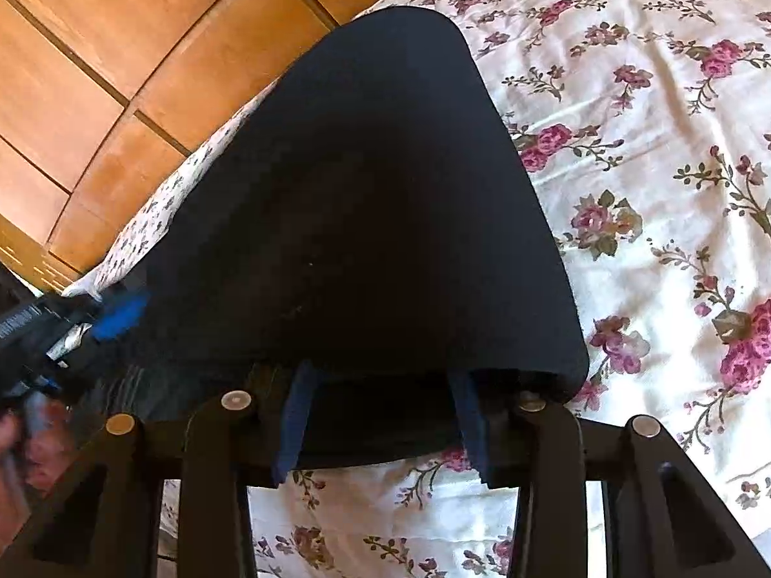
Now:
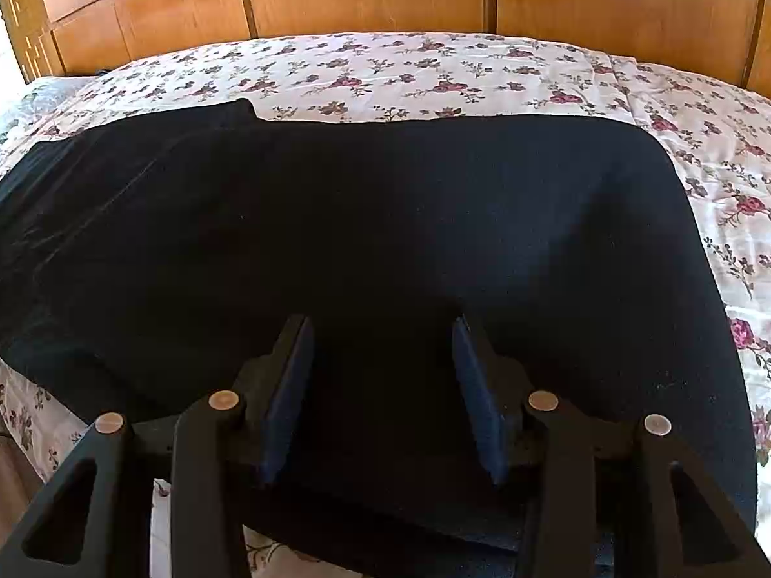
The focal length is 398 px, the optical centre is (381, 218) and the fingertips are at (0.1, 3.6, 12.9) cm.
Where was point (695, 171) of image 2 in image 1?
[497, 24]
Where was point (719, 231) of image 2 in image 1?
[522, 61]
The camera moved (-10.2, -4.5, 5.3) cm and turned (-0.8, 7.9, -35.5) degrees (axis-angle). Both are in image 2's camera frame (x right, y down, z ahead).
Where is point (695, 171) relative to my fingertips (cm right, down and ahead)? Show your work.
Same point in image 1: (497, 24)
Lens distortion: too large to triangulate
Depth by eye: about 20.9 cm
Right of the camera: about 21.7 cm
Down from the camera: about -3.2 cm
Offset = (right, down, depth) - fingertips = (21.7, -3.2, 20.9) - (0.1, 3.6, 12.9) = (21.6, -6.8, 8.0) cm
Between the fingers? no
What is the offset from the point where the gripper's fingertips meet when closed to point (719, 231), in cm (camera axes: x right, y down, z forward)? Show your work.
Same point in image 1: (522, 61)
Lens distortion: too large to triangulate
Depth by eye: about 16.7 cm
Right of the camera: about 19.4 cm
Down from the camera: about 0.7 cm
Offset = (right, down, depth) - fingertips = (19.4, 0.7, 16.7) - (0.1, 3.6, 12.9) = (19.3, -2.9, 3.8) cm
Between the fingers? no
